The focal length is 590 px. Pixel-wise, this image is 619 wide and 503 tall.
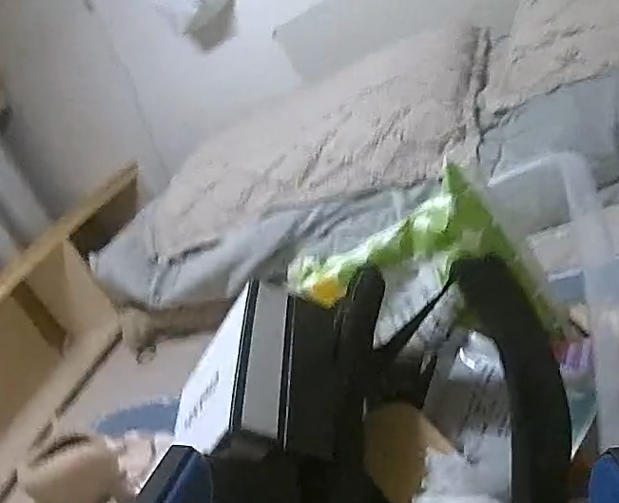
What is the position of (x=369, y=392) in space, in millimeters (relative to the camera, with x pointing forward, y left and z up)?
(289, -29, -71)

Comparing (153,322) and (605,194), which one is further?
(153,322)

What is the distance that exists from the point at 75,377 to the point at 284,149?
72.7 centimetres

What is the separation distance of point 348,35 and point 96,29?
68.6cm

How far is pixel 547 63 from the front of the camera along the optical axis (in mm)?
738

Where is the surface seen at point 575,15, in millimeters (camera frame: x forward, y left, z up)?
(720, -360, 342)

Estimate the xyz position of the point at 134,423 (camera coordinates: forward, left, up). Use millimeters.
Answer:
(905, 293, -273)

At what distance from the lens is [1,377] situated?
4.307 ft

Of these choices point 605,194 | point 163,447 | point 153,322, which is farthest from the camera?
point 153,322

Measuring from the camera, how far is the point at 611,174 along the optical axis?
66.9 cm

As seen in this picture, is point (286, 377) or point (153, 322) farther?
point (153, 322)

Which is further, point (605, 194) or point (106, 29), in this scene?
point (106, 29)

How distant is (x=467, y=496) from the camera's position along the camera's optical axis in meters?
0.21

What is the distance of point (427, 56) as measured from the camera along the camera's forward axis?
35.55 inches

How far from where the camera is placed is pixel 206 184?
3.587ft

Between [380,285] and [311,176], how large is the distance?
2.010 feet

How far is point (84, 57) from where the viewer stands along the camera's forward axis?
146.3 centimetres

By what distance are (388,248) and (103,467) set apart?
0.60 metres

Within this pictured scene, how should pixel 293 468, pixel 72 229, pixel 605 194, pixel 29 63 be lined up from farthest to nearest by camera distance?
1. pixel 29 63
2. pixel 72 229
3. pixel 605 194
4. pixel 293 468

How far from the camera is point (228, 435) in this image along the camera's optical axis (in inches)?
9.09

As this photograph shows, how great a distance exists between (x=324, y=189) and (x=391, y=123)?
5.75 inches

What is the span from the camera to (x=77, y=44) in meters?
1.45

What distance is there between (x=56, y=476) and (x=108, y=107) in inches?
42.55
